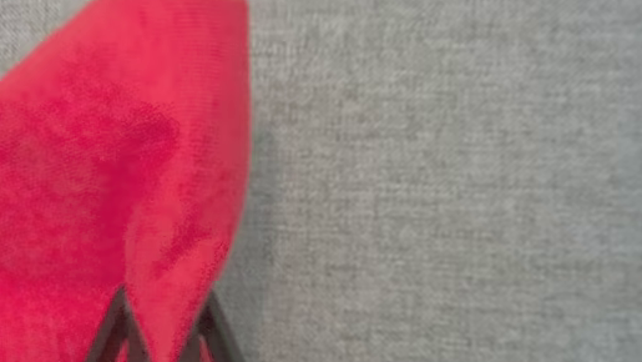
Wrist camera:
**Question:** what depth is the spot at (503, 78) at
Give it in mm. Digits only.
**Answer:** 136

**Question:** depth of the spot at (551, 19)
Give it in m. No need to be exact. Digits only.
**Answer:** 0.14

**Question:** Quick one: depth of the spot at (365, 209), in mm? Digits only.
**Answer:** 129

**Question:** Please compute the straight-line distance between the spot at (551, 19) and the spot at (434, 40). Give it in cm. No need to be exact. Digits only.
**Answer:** 2

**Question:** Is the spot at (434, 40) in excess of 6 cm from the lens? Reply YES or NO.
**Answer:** YES

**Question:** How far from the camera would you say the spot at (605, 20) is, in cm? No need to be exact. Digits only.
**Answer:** 14

